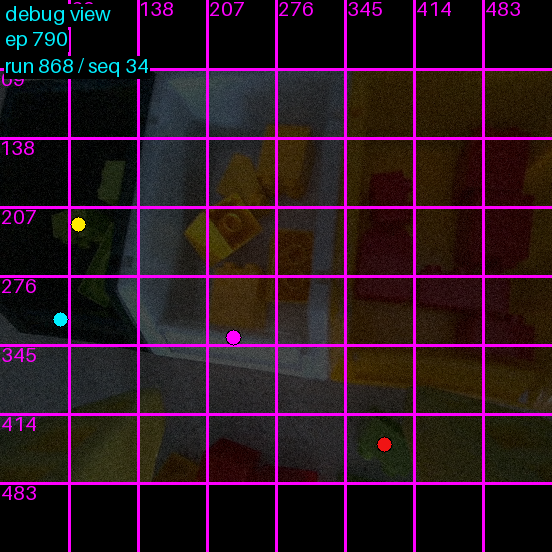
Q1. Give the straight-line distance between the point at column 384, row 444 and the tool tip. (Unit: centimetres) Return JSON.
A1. {"estimate_cm": 13}

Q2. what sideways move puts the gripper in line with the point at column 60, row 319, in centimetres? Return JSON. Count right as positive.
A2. {"right_cm": -16}

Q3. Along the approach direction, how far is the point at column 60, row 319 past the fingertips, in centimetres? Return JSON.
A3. {"estimate_cm": 14}

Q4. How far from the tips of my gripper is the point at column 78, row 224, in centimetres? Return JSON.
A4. {"estimate_cm": 24}

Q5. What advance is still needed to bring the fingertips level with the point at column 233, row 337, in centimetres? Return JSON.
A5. {"estimate_cm": 10}

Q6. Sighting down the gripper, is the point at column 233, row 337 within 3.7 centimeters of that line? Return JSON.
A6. {"estimate": false}

